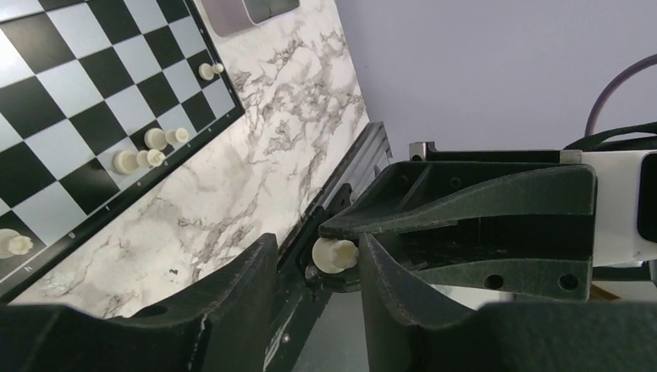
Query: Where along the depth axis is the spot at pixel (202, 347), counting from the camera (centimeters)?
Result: 6.0 cm
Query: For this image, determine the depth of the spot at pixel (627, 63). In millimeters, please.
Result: 575 mm
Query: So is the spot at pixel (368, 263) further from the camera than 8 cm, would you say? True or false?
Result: True
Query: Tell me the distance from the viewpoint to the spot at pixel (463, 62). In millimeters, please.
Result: 667 mm
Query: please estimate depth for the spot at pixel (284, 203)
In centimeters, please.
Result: 50.6 cm
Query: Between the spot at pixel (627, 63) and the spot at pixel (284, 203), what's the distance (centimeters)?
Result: 58.4 cm
